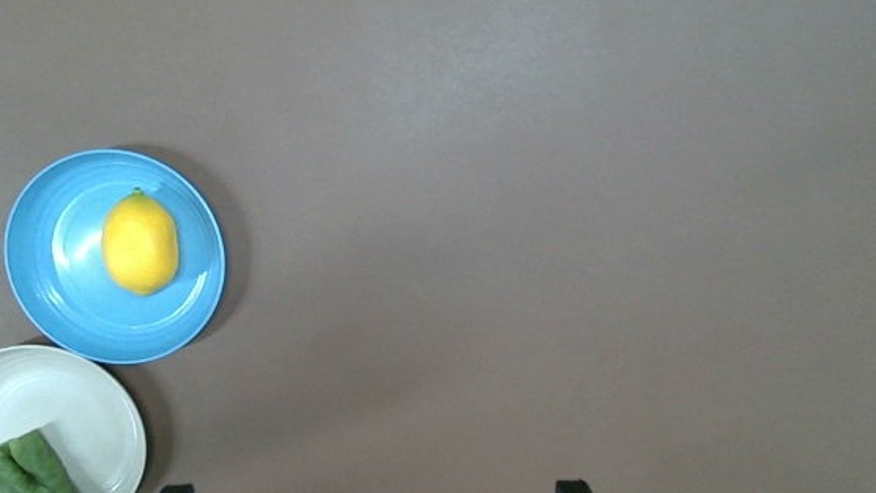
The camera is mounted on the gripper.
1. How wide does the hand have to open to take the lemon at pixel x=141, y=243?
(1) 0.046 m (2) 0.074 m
(2) 0.074 m
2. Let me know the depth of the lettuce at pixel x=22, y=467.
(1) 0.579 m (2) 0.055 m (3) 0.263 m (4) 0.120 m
(1) 0.579 m
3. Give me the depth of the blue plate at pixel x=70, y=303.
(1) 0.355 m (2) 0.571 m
(2) 0.571 m
